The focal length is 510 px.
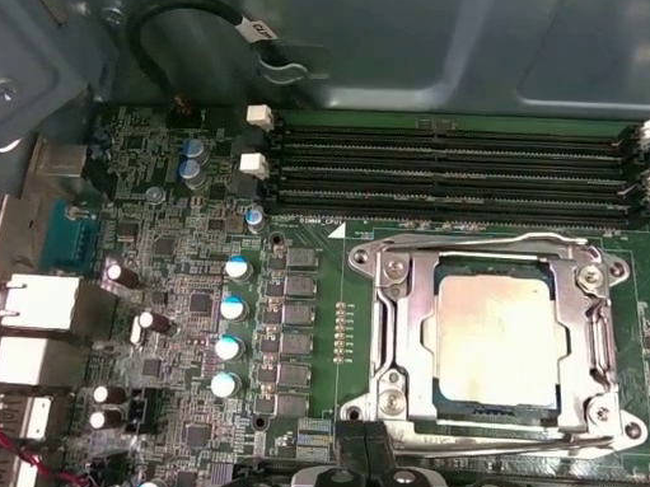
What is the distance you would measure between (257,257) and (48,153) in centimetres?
8.2

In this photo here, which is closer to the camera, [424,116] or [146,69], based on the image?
[146,69]

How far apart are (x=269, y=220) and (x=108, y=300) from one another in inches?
2.56

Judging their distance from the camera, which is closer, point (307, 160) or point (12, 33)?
point (12, 33)

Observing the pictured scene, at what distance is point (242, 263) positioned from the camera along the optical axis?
181mm

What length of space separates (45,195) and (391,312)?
130 millimetres

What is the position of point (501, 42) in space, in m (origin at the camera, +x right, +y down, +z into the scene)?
(0.059, -0.067, 0.167)

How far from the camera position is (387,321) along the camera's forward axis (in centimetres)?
17.7

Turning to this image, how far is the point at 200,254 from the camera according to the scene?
7.54 inches

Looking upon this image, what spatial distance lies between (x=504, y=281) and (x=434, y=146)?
5.9cm

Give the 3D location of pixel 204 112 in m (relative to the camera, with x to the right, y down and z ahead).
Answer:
(-0.050, -0.054, 0.210)

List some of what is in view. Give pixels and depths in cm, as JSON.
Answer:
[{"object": "motherboard", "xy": [181, 315], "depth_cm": 18.5}]

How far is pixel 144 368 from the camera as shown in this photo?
0.588ft

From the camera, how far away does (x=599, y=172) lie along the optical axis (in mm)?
190

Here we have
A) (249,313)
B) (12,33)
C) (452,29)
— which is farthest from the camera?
(249,313)

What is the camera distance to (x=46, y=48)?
0.139 meters

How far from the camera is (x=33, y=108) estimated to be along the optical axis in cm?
14.9

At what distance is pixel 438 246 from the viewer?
0.185 m
